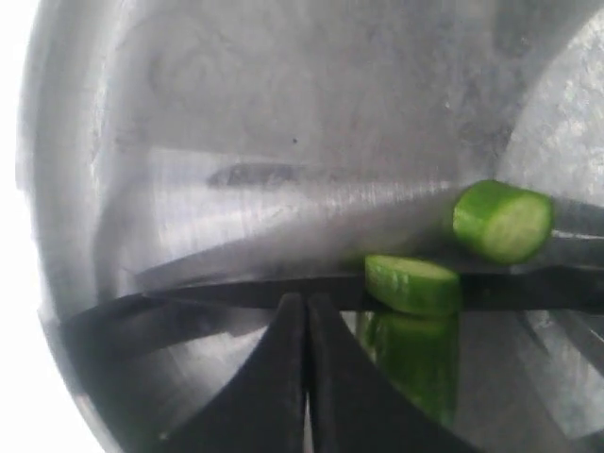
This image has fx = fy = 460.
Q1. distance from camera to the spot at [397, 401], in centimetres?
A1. The depth is 7 centimetres.

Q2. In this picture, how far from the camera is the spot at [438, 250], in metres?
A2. 0.15 metres.

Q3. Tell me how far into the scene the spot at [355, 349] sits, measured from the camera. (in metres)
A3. Looks like 0.09 metres.

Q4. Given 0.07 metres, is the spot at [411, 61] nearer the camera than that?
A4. No

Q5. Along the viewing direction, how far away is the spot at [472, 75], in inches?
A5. Depth: 6 inches.

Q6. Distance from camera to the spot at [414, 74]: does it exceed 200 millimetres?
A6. No

